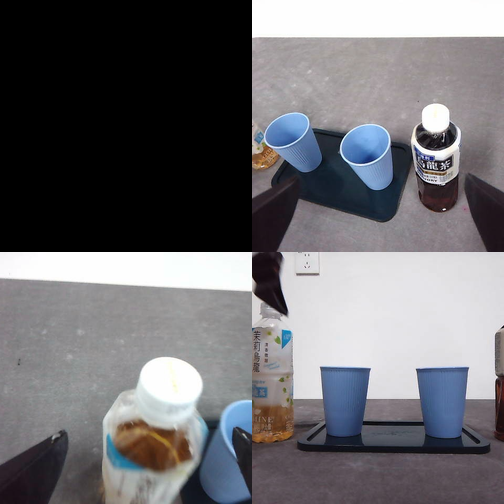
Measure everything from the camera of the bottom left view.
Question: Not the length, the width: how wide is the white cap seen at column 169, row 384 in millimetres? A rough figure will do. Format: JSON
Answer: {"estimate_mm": 32}

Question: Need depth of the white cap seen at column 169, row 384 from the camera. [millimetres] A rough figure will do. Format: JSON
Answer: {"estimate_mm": 113}

